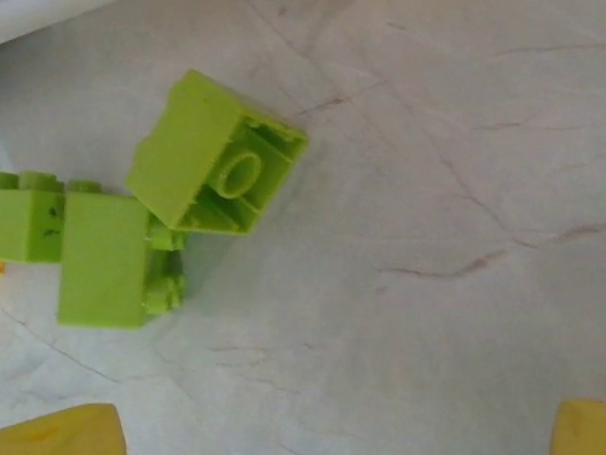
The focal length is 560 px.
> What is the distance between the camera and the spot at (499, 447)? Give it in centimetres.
The depth is 12.0 centimetres.
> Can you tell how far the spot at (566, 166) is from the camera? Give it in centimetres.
Approximately 11.7 centimetres.
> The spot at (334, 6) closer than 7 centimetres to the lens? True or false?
false
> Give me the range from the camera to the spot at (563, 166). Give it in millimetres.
117 millimetres.
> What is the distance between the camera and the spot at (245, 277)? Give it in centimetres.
About 15.2 centimetres from the camera.
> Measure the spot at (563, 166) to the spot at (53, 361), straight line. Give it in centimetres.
Roughly 16.2 centimetres.
